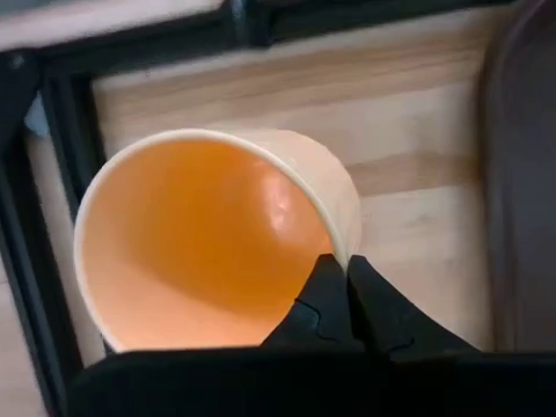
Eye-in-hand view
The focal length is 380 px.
Judging by depth only, is point (469, 104) nearer to the viewer than the pale orange plastic cup at (211, 236)? Return a boolean.
=> false
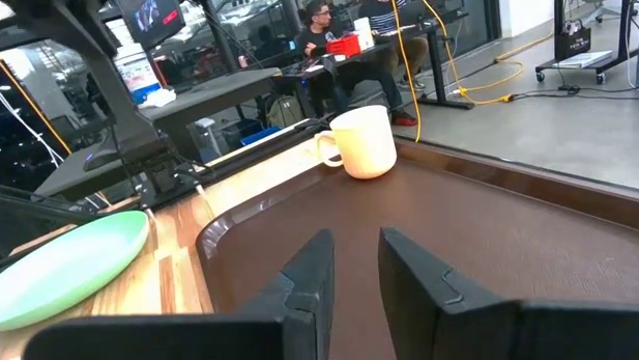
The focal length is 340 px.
Judging by depth only, is the tray at (430, 234) nearer to the viewer than the mug at (362, 141)? Return a boolean.
=> true
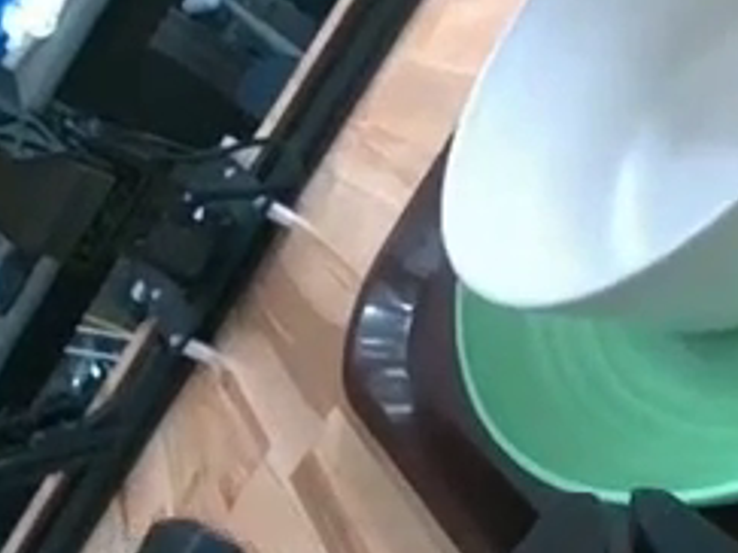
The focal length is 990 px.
Judging by depth only, is the white bowl at (721, 101) nearer to the viewer than point (198, 317)? Return a boolean.
=> true
